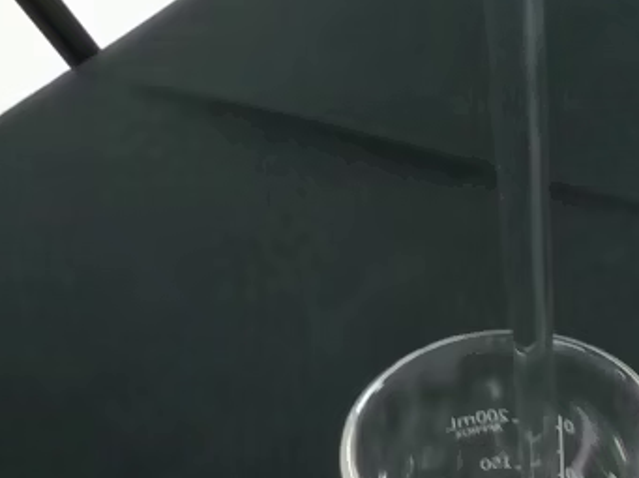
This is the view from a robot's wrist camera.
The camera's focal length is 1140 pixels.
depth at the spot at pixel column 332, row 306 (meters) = 0.425
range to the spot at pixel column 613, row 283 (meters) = 0.412
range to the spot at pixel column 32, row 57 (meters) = 2.202
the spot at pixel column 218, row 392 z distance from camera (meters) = 0.397
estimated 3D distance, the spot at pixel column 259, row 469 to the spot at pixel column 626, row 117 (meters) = 0.237
